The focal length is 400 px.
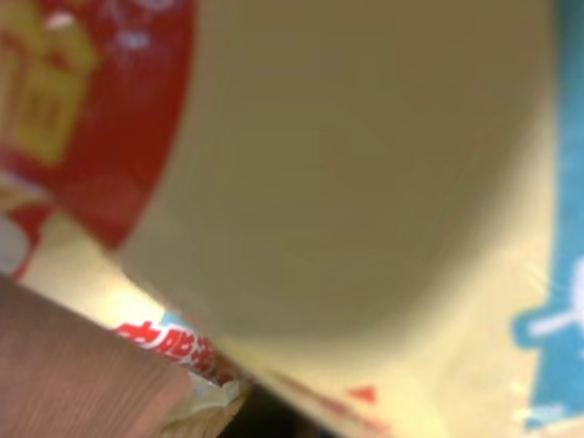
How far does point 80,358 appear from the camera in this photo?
0.241 m

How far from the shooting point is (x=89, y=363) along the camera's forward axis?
242mm

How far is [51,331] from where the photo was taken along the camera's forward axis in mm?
236

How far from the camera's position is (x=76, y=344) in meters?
0.239

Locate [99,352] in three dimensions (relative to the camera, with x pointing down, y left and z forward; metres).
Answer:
(0.079, 0.114, 0.241)

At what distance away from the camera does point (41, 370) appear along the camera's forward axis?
0.240 m

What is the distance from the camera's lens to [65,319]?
0.771 ft

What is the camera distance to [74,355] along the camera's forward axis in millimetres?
240

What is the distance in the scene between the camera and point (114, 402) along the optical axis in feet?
0.813

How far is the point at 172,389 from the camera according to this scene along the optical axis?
250 mm
